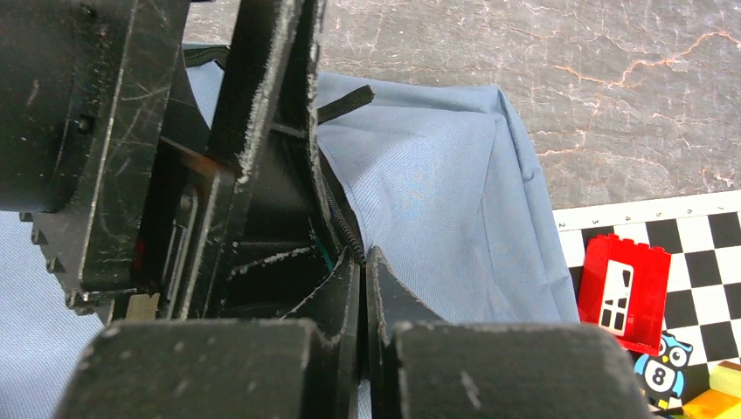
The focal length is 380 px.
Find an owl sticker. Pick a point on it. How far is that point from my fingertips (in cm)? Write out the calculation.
Where the fingertips would meet: at (364, 253), depth ≈ 15.0 cm
Owl sticker: at (660, 373), depth ≈ 35.3 cm
Ahead = object depth - fingertip depth = 35.3 - 15.0 = 20.3 cm
Right of the fingertips ≈ 27.7 cm
Down from the fingertips ≈ 13.7 cm
Straight-line distance = √(ahead² + right² + down²) = √(20.3² + 27.7² + 13.7²) = 37.0 cm
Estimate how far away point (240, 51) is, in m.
0.092
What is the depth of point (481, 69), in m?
0.393
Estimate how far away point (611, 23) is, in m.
0.417
